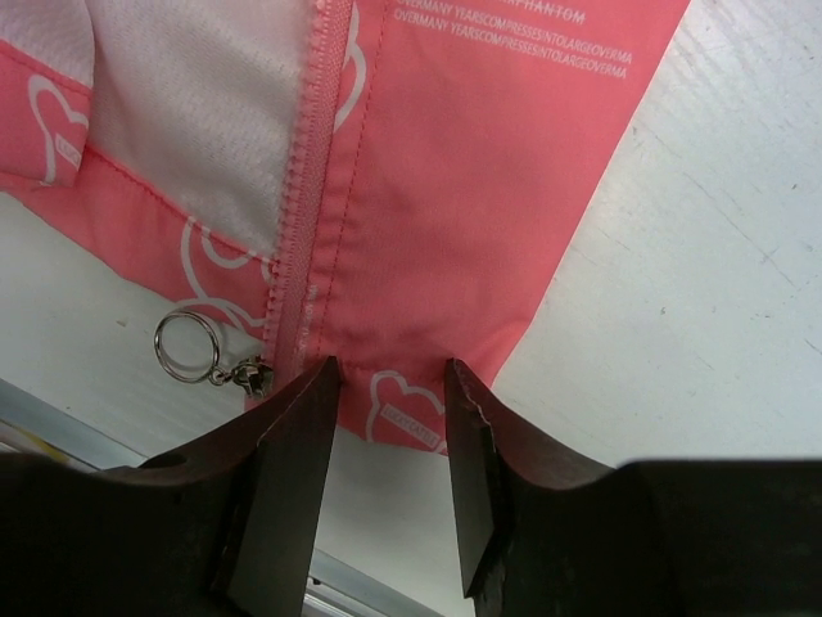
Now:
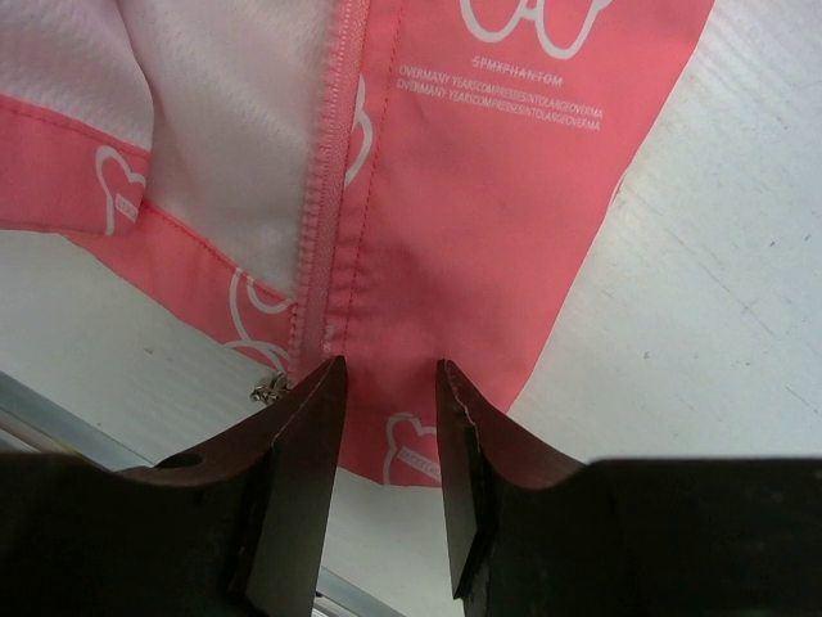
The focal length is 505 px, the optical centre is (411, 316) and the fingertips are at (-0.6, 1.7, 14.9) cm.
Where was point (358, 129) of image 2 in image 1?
[351, 65]
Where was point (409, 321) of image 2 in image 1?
[400, 279]
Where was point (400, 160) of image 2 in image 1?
[395, 101]
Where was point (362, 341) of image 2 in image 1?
[347, 302]
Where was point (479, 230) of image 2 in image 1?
[479, 183]
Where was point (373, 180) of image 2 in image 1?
[365, 123]
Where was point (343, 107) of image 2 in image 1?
[334, 39]
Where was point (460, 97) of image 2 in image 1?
[463, 31]
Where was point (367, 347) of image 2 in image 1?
[353, 309]
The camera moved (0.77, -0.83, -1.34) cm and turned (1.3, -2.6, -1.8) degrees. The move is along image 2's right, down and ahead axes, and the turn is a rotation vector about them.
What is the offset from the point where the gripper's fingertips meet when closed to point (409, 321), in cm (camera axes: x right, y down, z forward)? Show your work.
Same point in image 1: (400, 279)
Lens distortion: small
With the camera's turn undone = (400, 279) rotated by (-1.3, 2.6, 1.8) degrees = (424, 291)
Shift in y = 291 - 321 = -30 px
Pixels from centre = 291 - 316 = -25 px
Depth = (focal length × move down - pixels from centre × move ahead) / shift = (505 × (-0.83) - (-25) × (-1.34)) / (-30) = (-419.15 - 33.5) / (-30) = -452.65 / (-30) = 15.1 cm
Right of the camera = (x - centre x) × depth / focal length = (409 - 411) × 15.1 / 505 = -0.1 cm
Down from the camera = (y - centre y) × depth / focal length = (321 - 316) × 15.1 / 505 = 0.1 cm
From the fingertips = (right, down, depth) - fingertips = (-0.1, 0.1, 15.1) - (-0.6, 1.7, 14.9) = (0.5, -1.6, 0.2) cm
Between the fingers? maybe
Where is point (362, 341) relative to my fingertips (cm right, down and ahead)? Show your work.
Same point in image 1: (347, 302)
Lens distortion: small
With the camera's turn undone = (347, 302) rotated by (-1.3, 2.6, 1.8) degrees = (370, 312)
Shift in y = 312 - 341 = -29 px
Pixels from centre = 312 - 316 = -4 px
Depth = (focal length × move down - pixels from centre × move ahead) / shift = (505 × (-0.83) - (-4) × (-1.34)) / (-29) = (-419.15 - 5.36) / (-29) = -424.51 / (-29) = 14.6 cm
Right of the camera = (x - centre x) × depth / focal length = (362 - 411) × 14.6 / 505 = -1.4 cm
Down from the camera = (y - centre y) × depth / focal length = (341 - 316) × 14.6 / 505 = 0.7 cm
From the fingertips = (right, down, depth) - fingertips = (-1.4, 0.7, 14.6) - (-0.6, 1.7, 14.9) = (-0.8, -1.0, -0.3) cm
Between the fingers? maybe
